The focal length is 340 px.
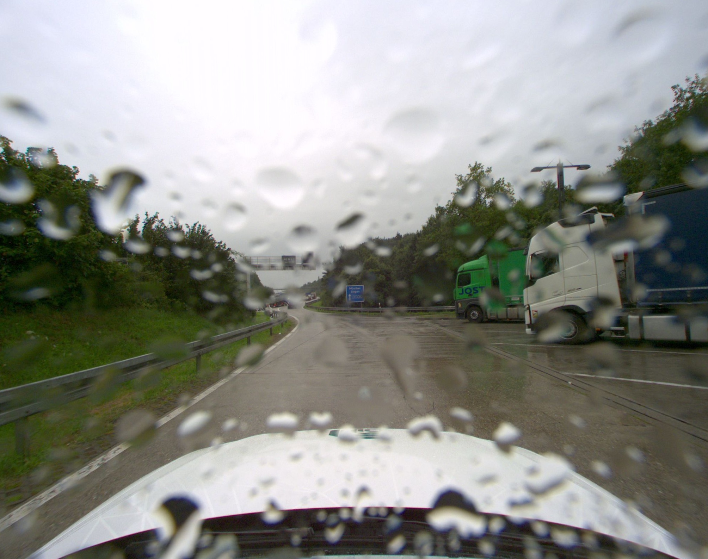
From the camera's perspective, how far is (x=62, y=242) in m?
8.84

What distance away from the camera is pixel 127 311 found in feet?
39.4

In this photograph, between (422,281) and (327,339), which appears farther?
(422,281)

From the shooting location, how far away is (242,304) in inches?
965

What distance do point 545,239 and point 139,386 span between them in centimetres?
1158

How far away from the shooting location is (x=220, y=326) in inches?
660

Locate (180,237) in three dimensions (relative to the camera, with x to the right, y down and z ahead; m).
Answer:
(-8.96, -2.12, 17.73)

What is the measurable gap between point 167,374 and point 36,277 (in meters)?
4.55

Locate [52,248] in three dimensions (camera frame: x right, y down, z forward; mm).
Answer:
(-7458, -732, 8485)

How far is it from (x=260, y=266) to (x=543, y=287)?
1448 inches

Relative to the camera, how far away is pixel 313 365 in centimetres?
781

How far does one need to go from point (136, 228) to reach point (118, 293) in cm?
645

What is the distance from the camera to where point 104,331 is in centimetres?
946

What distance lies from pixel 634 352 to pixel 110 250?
15.3 m

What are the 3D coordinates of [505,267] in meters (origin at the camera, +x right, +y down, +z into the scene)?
(8.19, -0.59, 18.50)

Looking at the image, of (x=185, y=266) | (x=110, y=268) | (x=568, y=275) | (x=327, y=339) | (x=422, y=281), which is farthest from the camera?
(x=422, y=281)

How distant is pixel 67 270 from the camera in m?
9.58

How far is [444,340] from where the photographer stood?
12304 millimetres

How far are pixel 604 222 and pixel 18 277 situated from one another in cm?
1543

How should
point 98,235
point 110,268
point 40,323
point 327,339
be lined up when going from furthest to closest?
point 327,339 → point 110,268 → point 98,235 → point 40,323

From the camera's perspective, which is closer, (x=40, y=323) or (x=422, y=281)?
(x=40, y=323)

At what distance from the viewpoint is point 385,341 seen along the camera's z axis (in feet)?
40.9

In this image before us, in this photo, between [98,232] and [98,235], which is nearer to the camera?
[98,235]
